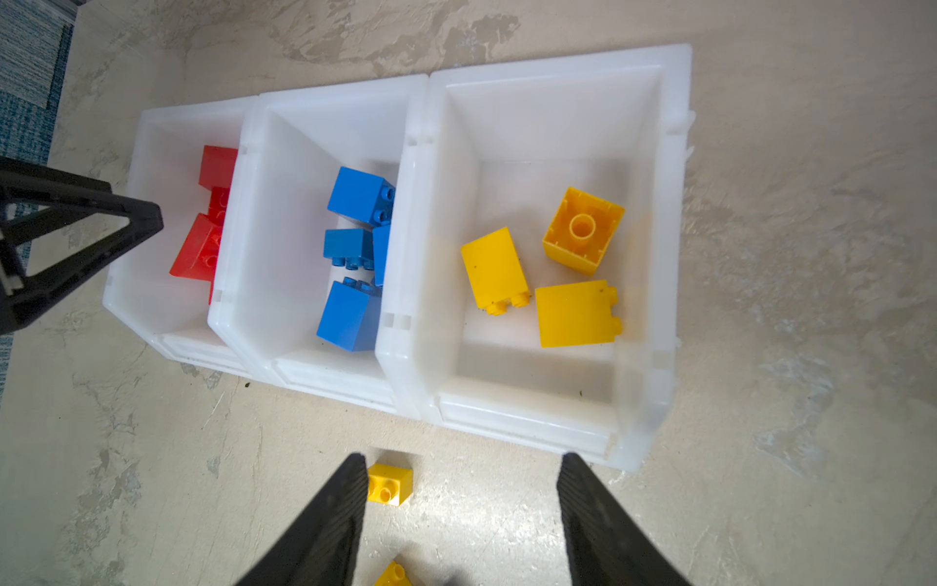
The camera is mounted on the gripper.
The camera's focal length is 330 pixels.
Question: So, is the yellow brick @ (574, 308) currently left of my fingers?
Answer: no

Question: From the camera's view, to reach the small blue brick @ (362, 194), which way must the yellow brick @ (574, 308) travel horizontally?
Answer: left

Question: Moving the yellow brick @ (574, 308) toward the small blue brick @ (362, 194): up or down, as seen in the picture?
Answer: up

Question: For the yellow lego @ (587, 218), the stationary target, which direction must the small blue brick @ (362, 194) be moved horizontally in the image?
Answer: right

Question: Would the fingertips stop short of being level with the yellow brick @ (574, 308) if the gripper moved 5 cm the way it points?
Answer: yes

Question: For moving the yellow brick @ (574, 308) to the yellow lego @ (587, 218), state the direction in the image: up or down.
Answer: up

